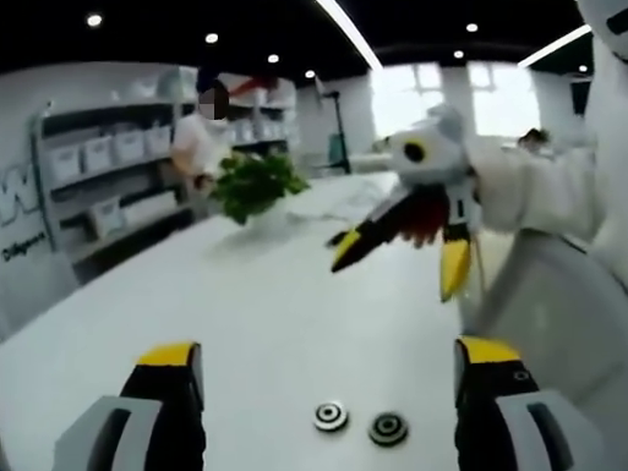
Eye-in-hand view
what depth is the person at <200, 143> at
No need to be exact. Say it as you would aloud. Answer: Fifty-six inches
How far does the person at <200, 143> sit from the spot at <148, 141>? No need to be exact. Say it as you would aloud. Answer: Thirty-five inches
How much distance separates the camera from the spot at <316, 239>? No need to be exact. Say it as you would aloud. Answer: Thirty-three inches
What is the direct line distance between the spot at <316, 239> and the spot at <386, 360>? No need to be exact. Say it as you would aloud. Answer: Twenty-one inches
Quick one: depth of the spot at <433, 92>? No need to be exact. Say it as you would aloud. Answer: One hundred sixty inches
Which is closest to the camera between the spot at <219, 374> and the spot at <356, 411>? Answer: The spot at <356, 411>
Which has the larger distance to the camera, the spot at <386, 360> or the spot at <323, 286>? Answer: The spot at <323, 286>
